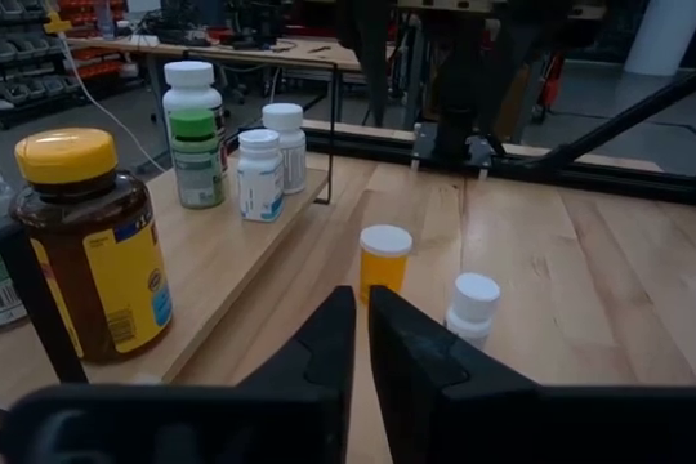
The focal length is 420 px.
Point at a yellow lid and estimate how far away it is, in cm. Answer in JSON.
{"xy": [66, 155], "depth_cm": 20.8}
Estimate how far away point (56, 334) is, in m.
0.174
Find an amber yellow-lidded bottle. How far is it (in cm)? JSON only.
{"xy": [81, 208], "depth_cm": 21.9}
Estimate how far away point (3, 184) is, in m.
0.272
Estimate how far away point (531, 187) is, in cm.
63.9
